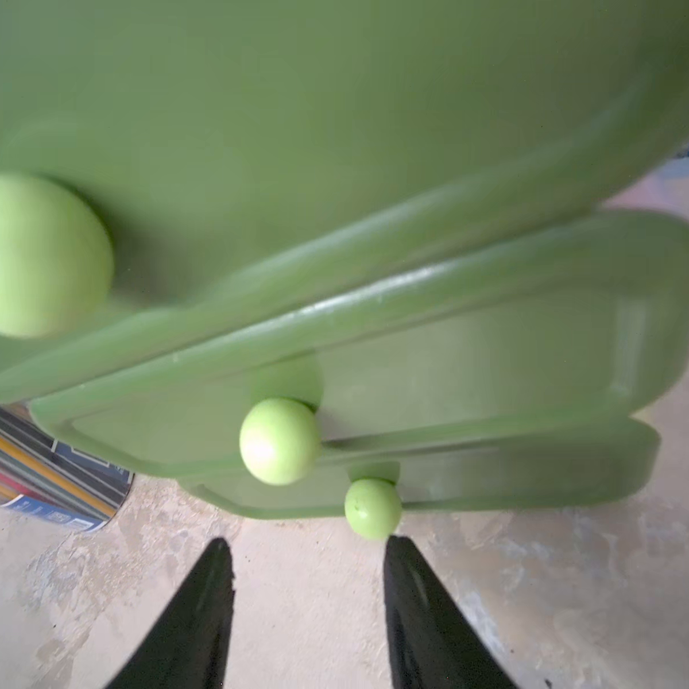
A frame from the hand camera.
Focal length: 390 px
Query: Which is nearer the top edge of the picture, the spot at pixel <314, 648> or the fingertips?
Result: The fingertips.
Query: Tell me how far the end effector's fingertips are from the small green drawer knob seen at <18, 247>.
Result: 8.6 centimeters.
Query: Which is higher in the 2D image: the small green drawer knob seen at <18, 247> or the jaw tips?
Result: The small green drawer knob seen at <18, 247>.
